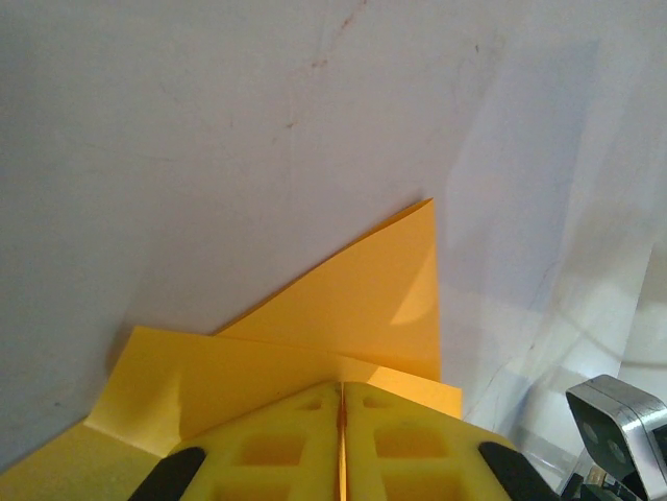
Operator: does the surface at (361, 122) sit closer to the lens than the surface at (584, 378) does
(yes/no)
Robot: yes
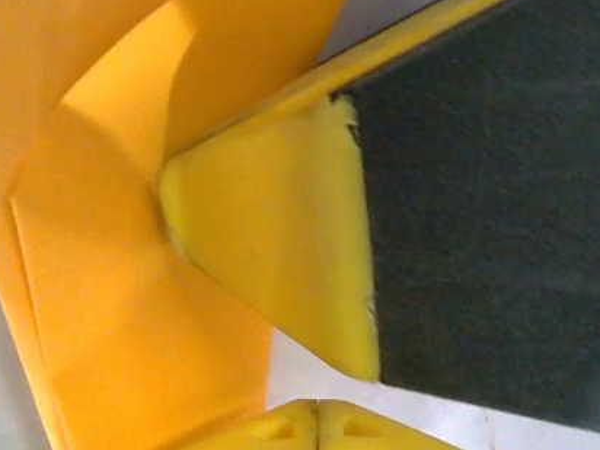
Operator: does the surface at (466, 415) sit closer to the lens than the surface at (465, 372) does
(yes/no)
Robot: no
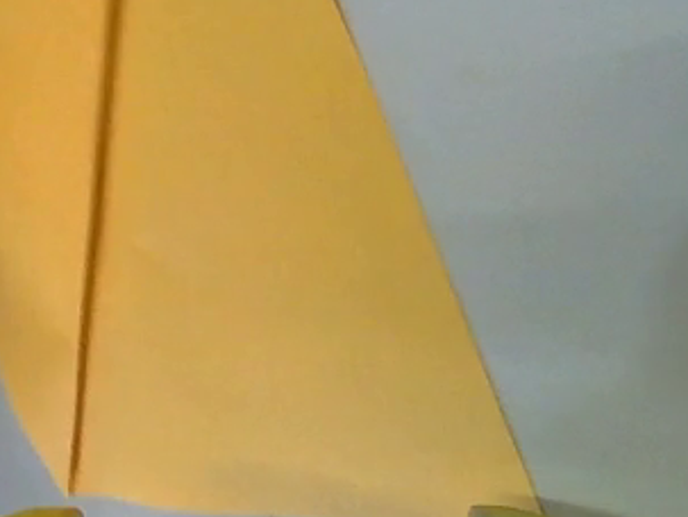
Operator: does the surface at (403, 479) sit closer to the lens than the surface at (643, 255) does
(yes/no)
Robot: no
